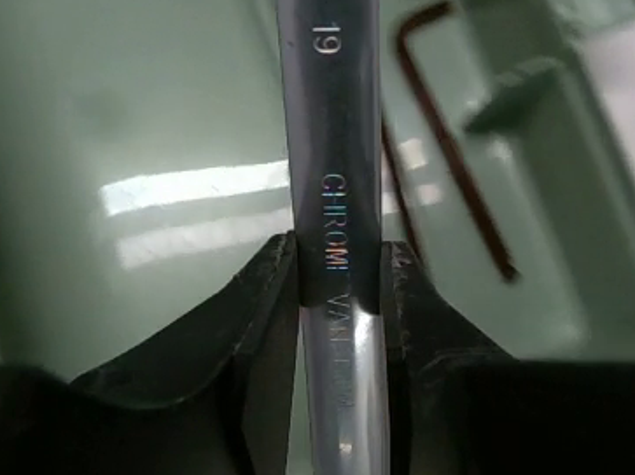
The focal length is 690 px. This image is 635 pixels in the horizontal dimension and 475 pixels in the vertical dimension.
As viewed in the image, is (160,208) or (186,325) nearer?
(186,325)

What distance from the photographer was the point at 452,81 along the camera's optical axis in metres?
0.421

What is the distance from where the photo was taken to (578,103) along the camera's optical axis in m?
0.327

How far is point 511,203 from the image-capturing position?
41.5 centimetres

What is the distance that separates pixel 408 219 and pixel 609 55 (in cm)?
17.1

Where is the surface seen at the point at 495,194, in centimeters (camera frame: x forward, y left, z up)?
(41.6, -11.0, 2.6)

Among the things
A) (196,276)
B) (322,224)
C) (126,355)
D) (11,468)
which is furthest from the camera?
(196,276)

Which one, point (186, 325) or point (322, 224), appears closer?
point (186, 325)

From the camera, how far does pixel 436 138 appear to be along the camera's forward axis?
0.418 meters

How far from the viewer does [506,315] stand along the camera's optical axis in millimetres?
411

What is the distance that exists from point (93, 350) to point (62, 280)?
31mm

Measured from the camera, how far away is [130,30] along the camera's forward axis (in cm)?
29.7

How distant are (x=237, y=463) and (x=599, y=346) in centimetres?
34.3

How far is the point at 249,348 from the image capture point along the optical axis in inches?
3.76

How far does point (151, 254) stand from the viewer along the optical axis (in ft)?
0.953

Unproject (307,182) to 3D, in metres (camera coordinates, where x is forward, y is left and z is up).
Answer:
(0.141, 0.002, 0.011)

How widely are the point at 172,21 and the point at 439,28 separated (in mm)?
194

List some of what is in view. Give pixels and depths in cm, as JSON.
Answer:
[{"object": "silver wrench", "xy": [327, 49], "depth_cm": 12.8}, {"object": "tray", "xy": [65, 67], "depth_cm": 29.5}]
